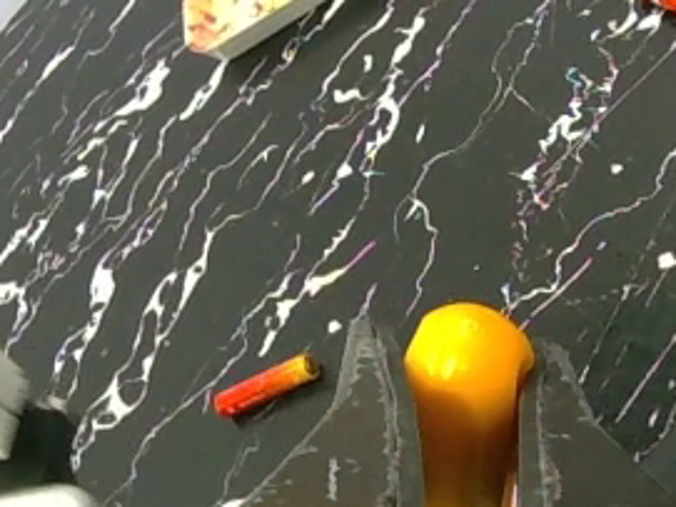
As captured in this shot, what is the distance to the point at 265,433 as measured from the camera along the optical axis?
381 millimetres

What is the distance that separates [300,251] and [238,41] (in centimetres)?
16.2

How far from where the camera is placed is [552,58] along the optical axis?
0.40 meters

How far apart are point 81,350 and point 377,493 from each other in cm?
41.4

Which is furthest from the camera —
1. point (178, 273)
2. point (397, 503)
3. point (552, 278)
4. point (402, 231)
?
point (178, 273)

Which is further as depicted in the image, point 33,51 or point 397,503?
point 33,51

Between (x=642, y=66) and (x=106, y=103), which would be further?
(x=106, y=103)

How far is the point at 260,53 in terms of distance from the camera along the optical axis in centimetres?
53.8

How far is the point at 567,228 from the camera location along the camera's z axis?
0.35 m

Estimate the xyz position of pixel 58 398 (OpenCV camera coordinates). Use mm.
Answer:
(-125, 66, 470)

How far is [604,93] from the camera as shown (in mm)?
374

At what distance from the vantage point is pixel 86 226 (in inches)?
21.31

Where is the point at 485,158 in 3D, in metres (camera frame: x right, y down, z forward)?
(0.060, -0.039, 0.393)

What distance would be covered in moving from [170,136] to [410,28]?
0.487 feet

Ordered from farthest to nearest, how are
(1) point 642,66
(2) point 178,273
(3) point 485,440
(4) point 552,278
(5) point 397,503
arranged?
(2) point 178,273 > (1) point 642,66 > (4) point 552,278 > (3) point 485,440 > (5) point 397,503

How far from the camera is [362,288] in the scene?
1.291ft

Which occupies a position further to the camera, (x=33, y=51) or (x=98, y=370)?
(x=33, y=51)

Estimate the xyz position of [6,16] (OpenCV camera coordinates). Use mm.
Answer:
(-252, -183, 797)

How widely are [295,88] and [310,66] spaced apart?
0.049ft

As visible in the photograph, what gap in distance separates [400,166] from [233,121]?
12.8cm

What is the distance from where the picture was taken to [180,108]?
555mm

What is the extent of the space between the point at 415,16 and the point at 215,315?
17.3cm

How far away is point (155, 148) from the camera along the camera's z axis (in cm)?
54.5
